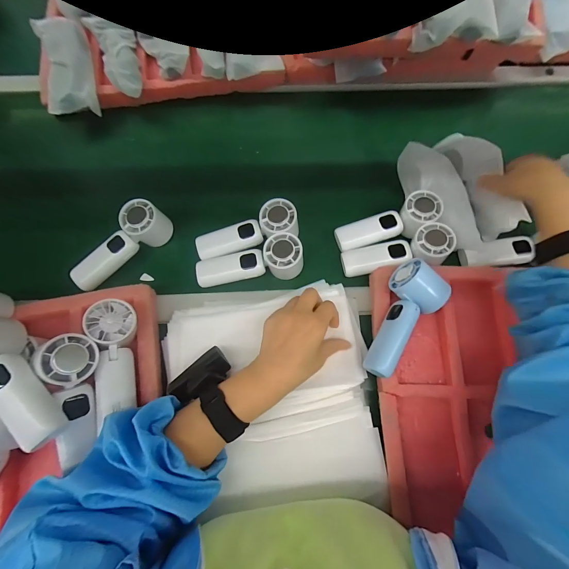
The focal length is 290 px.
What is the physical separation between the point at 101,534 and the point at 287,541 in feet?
0.48

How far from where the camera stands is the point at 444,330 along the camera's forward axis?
391 millimetres

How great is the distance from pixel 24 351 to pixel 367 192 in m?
0.60

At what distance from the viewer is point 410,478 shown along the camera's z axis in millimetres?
348

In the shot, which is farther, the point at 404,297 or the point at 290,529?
the point at 404,297

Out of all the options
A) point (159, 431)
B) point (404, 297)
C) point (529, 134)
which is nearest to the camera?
point (159, 431)

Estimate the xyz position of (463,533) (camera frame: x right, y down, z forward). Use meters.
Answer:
(0.184, 0.257, 0.296)

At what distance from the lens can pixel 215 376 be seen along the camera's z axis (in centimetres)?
32.7

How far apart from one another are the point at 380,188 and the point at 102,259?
1.672 ft

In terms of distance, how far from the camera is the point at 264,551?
0.757 ft

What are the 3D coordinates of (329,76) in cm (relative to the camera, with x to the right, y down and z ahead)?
(8.2, -38.2, 52.9)

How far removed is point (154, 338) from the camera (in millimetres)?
381

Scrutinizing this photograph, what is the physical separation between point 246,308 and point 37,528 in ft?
0.97

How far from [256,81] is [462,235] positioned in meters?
0.44

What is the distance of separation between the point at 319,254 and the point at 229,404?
0.41 meters

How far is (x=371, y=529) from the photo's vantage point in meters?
0.23

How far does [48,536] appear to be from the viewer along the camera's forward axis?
211 millimetres

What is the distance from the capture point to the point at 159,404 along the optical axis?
0.993 feet

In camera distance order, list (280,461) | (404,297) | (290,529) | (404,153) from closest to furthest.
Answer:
(290,529)
(280,461)
(404,297)
(404,153)

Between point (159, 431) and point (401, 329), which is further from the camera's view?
point (401, 329)

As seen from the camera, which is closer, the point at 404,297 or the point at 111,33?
the point at 404,297

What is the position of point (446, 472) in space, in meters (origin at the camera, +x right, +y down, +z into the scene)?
(0.195, 0.226, 0.346)

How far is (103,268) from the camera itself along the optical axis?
1.334 ft
